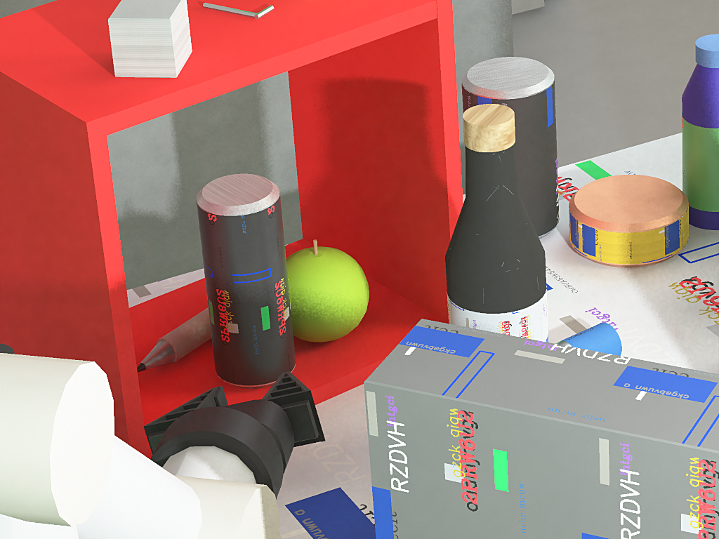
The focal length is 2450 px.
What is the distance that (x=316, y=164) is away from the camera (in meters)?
1.722

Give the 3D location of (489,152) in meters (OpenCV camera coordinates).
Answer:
(0.075, -0.068, 1.416)

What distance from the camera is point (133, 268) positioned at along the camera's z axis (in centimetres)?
212.2

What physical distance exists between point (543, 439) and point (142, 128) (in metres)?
1.063

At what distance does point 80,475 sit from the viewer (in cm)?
109.7

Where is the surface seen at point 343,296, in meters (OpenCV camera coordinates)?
(-0.010, 0.018, 1.606)

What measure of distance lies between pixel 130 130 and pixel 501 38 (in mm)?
357

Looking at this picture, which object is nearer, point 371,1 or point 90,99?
point 90,99

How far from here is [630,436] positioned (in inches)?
40.77

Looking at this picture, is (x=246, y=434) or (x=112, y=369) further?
(x=112, y=369)

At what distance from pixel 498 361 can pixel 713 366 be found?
0.535 metres

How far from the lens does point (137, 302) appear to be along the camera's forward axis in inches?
68.09

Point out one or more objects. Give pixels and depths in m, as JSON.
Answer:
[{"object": "cube", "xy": [149, 38], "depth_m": 1.442}]

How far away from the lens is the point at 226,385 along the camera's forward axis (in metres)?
1.598

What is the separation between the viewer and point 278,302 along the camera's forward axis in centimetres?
156.7

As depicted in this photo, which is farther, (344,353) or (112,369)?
(344,353)

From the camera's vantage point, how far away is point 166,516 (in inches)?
46.36

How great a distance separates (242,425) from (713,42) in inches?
22.36
